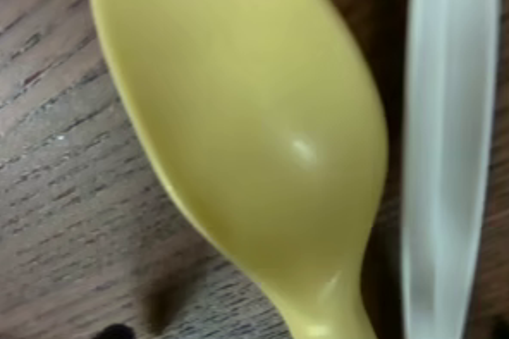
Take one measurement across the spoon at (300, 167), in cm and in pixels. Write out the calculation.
Real span ≈ 3.0 cm
Edge pixels: (191, 223), (384, 126)
Apparent span = √((384 − 191)² + (223 − 126)²) = 216 px
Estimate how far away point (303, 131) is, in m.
0.07
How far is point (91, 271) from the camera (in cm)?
9.6
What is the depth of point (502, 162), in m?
0.08
